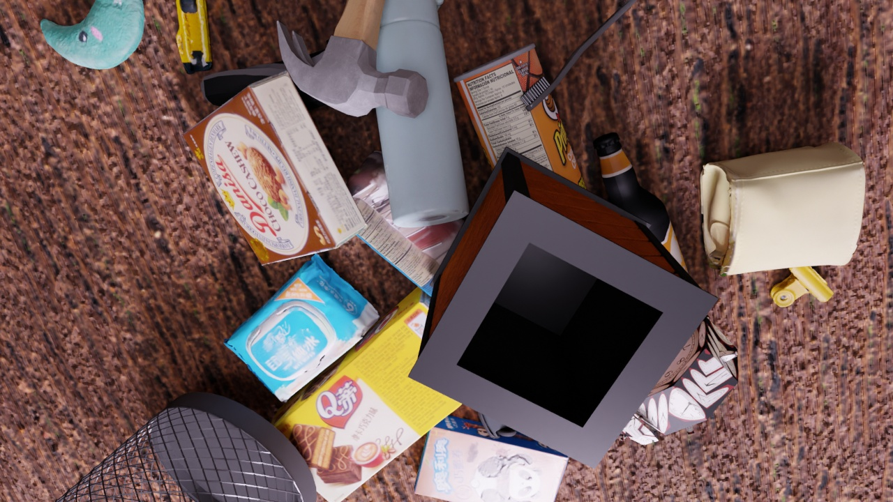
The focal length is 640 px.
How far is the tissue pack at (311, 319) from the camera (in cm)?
64.2
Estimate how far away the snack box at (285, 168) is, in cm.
56.6
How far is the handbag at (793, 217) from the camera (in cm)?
58.2
